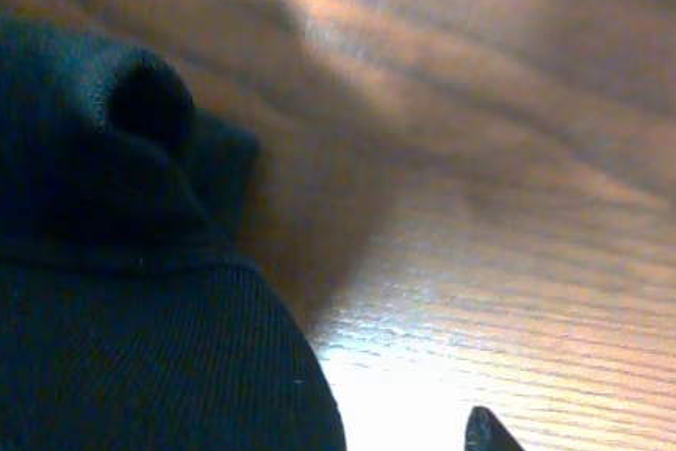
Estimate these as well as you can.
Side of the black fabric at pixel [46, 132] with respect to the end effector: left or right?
Left, no doubt.
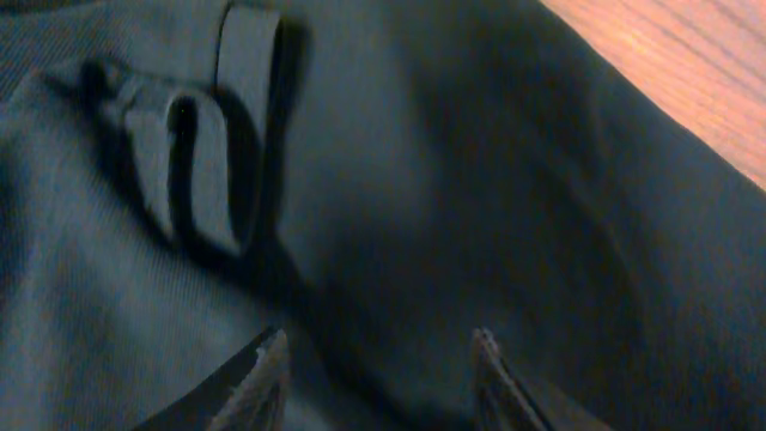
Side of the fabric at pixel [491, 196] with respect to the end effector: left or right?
Right, no doubt.
